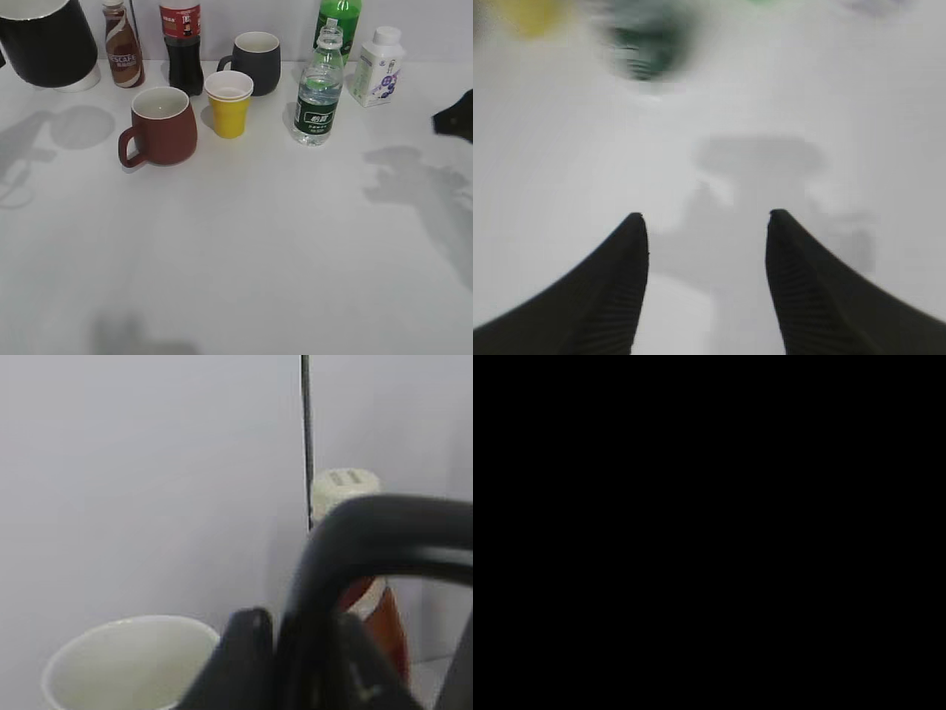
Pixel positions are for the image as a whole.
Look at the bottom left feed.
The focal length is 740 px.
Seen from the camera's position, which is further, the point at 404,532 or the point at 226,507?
the point at 226,507

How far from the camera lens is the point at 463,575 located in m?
0.09

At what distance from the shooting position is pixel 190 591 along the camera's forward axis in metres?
0.43

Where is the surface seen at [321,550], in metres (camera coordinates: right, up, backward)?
(0.011, -0.002, -0.096)

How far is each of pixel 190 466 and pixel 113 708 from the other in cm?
12.8

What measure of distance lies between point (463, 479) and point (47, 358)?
24.7cm

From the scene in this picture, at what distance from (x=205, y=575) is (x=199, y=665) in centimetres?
7.7

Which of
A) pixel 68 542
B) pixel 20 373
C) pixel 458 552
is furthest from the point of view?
pixel 68 542

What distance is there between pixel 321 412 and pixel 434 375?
7.0 centimetres

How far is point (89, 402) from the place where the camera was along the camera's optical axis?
0.38m

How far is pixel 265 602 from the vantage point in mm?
444

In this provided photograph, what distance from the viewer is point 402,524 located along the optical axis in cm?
9.3

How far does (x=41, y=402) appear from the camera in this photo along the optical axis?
375 millimetres

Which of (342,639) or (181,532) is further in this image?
(181,532)

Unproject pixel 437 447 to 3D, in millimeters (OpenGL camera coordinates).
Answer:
(118, 50, -429)

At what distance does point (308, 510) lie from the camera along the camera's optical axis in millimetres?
429

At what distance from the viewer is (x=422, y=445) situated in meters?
0.43
